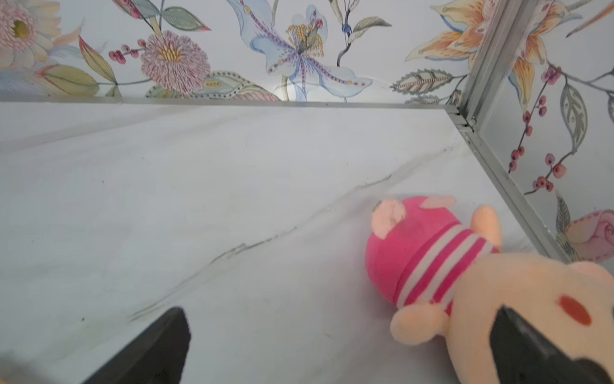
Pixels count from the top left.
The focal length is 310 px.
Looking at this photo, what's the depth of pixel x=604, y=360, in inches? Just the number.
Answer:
6.1
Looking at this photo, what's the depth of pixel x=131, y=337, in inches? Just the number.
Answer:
9.8
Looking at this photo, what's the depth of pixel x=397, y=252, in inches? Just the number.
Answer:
8.9
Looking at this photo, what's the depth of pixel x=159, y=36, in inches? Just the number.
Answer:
16.8
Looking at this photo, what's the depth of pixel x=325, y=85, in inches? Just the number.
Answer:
18.9
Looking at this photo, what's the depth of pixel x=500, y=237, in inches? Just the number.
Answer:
9.2
